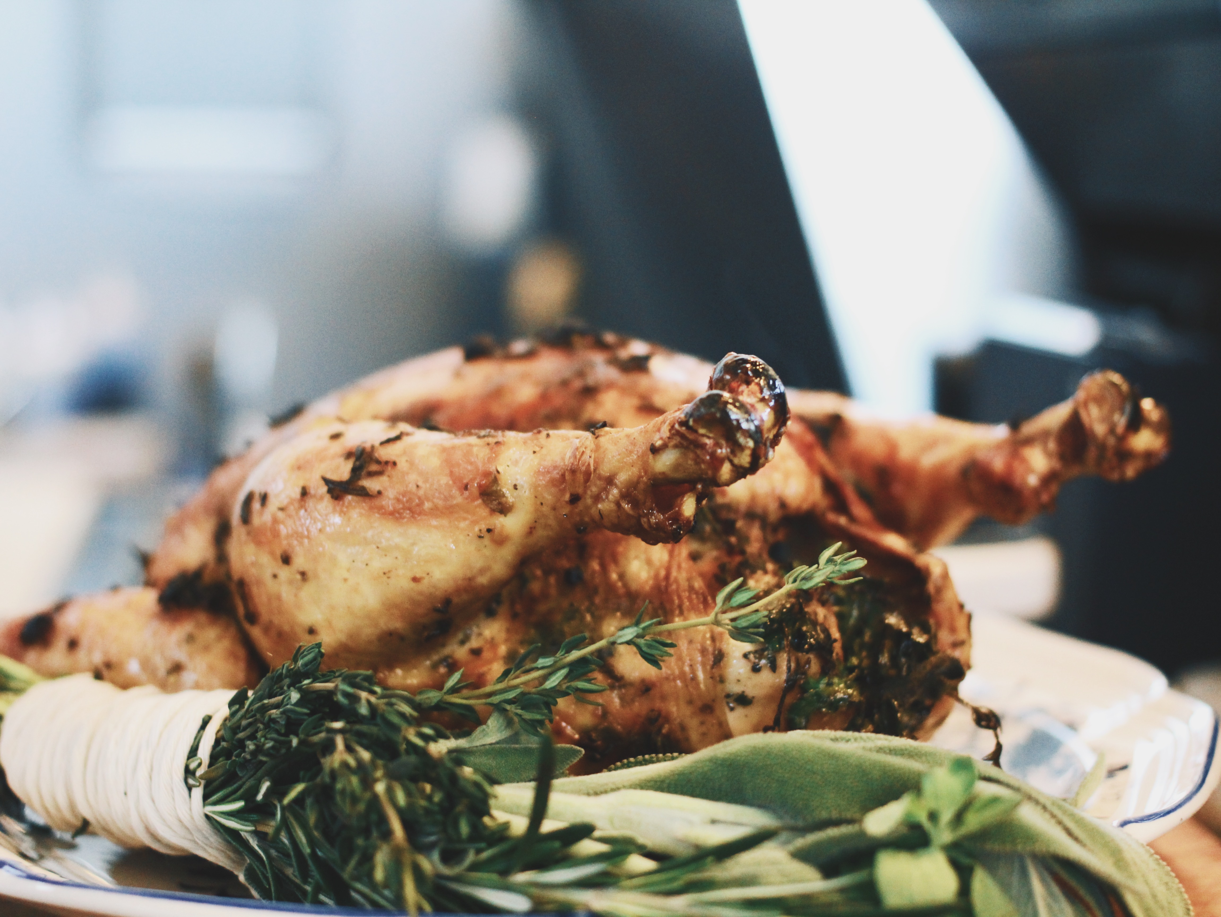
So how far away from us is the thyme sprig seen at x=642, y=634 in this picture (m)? Roughly 0.270 meters from the viewpoint.
